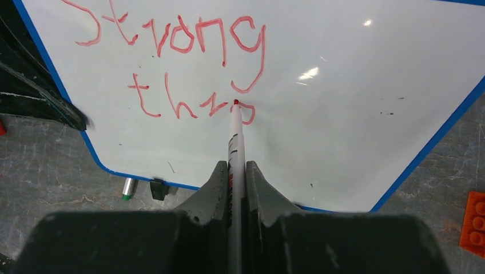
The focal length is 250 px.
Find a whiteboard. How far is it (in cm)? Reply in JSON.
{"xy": [352, 74], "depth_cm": 15.7}
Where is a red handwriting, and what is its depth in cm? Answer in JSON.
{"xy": [91, 42], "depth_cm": 17.3}
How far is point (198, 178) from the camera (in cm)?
25.9
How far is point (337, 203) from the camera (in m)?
0.24
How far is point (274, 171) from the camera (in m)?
0.23
